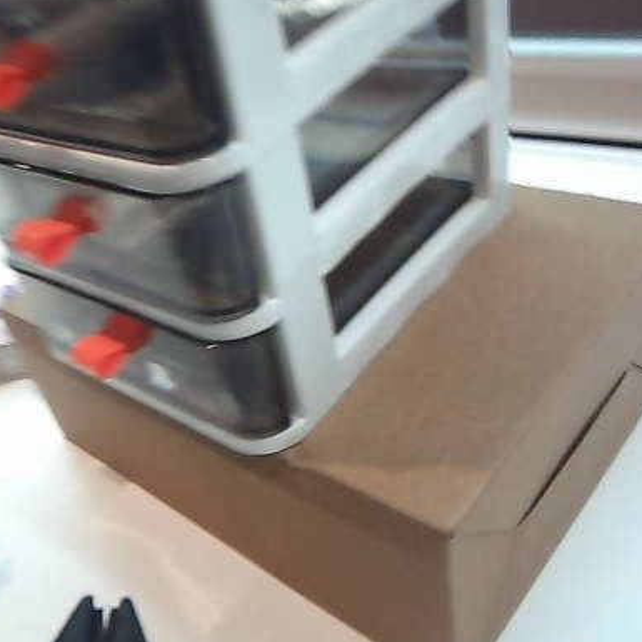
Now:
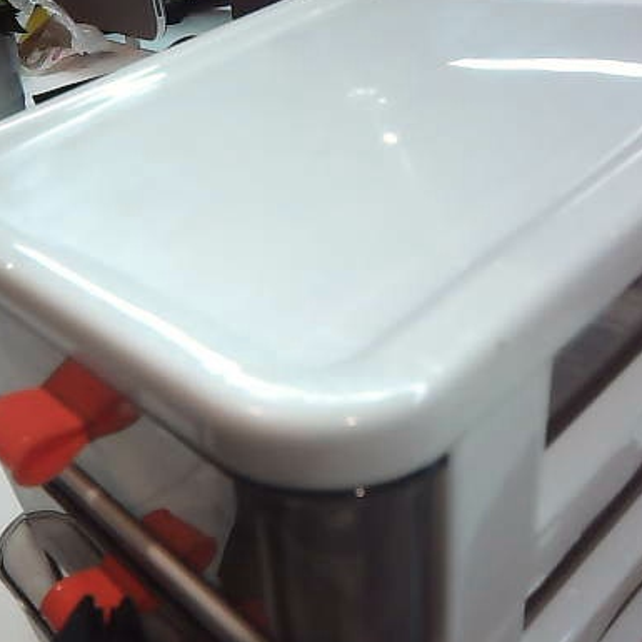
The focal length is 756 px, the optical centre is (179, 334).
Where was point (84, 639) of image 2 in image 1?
on the gripper
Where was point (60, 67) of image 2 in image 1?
out of view
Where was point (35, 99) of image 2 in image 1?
out of view
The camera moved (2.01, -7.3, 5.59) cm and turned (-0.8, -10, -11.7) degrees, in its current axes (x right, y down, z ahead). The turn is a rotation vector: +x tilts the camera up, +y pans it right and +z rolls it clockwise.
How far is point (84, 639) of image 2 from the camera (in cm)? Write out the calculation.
In image 1: it moves with the camera, so can't triangulate
Depth by eye ≈ 8.8 cm
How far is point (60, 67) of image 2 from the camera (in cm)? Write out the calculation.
In image 1: out of view, so can't triangulate
Depth by eye ≈ 108.7 cm
